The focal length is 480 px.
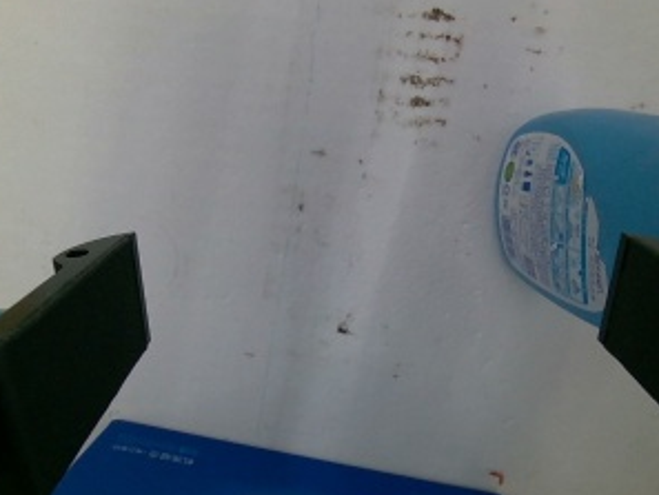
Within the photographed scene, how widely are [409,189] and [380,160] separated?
0.073 ft

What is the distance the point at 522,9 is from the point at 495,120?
0.056 m

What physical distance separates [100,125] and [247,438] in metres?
0.199

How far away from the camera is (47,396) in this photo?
0.225 feet

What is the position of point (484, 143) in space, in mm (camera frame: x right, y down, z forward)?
(83, -56, 257)

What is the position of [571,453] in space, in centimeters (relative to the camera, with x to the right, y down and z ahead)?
(14.6, 12.5, 29.1)

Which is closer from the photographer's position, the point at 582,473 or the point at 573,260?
the point at 573,260

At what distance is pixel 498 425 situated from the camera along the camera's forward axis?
28.8 centimetres

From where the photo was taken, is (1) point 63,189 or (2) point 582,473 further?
(2) point 582,473

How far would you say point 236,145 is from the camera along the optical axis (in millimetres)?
260

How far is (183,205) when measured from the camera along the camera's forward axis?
0.267 m

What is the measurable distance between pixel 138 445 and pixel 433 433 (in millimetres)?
173

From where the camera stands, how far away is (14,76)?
25.5cm

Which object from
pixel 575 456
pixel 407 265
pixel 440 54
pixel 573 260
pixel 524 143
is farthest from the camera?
pixel 575 456

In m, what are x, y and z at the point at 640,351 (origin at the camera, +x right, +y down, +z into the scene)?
(0.058, 0.019, 0.089)

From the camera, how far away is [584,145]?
0.172 m

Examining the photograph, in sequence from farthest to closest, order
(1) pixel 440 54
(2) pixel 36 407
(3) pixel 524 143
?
(1) pixel 440 54 → (3) pixel 524 143 → (2) pixel 36 407

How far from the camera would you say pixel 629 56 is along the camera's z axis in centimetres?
24.6

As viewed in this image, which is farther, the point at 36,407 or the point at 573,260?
the point at 573,260

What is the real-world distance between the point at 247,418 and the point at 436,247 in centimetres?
15.1

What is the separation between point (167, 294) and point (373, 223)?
0.125 m

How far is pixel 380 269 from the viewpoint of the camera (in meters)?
0.272

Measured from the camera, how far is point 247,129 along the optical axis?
0.259 meters
